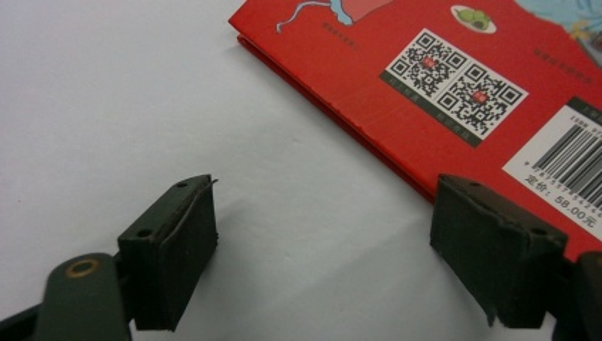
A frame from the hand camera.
Could you work out the distance between the point at [389, 20] and the point at [101, 178] (meters)? Just the number.
=> 0.123
How far back from the lens is the point at [114, 68] (meters)? Just the number.
=> 0.140
When you look at this photo, can you tell me which of the two, the point at [484, 110] or the point at [108, 94], is positioned farther away from the camera that took it?
=> point at [108, 94]
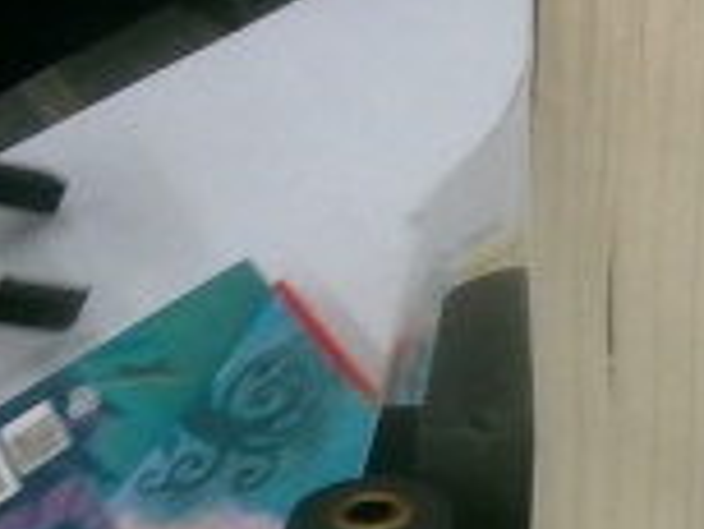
Could you work out the distance between the point at [434, 476] and the point at [398, 149] (meters)? Just the number.
=> 0.458
How far back from the lens is the point at [48, 333] (meters)? Just the number.
=> 0.504
When you look at this photo, can you tell me which of the two, the point at [398, 149] or the point at [352, 420], is positioned farther away from the camera that took it?
=> point at [398, 149]
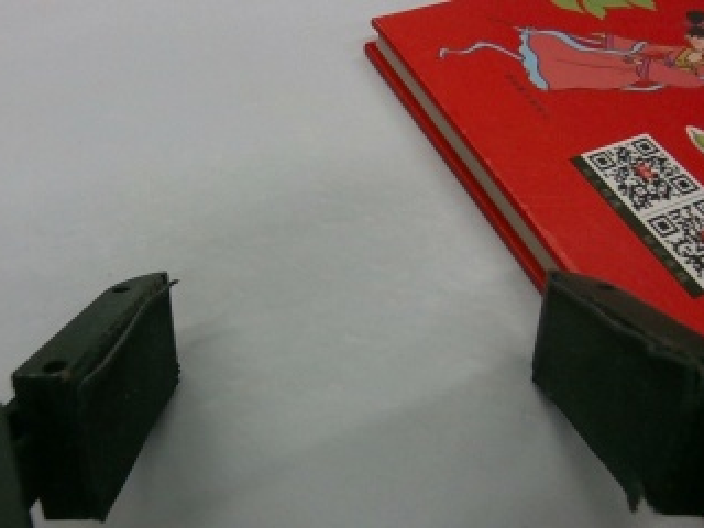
Could you work out the distance between the point at [344, 317] and the point at [430, 467] (meters)? Just the number.
=> 0.036
How far back from the lens is the point at [34, 71] (meters)? Just the number.
=> 0.143
When you look at this photo, can you tell me which of the two, the point at [350, 201] or the point at [606, 328], is positioned farther away from the camera that took it?
=> point at [350, 201]
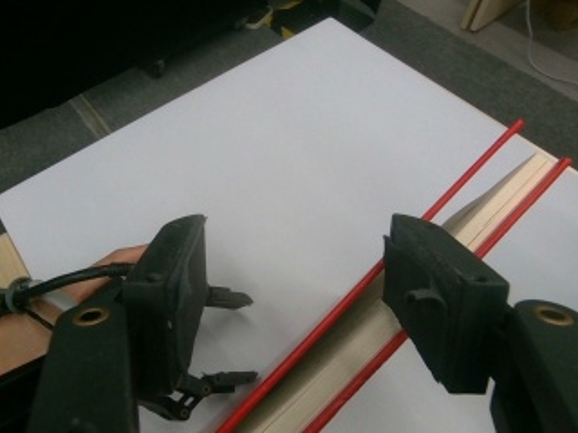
Could you work out the distance between the point at [71, 260] and the point at [542, 251] (meters)? Just the number.
=> 0.453
How far back from the lens is the point at [58, 300] (meters)? Just the number.
=> 0.232
When you look at this photo, can you tell me which of the two, the point at [391, 85] or the point at [400, 284], is positioned farther away from the camera that took it?
=> point at [391, 85]
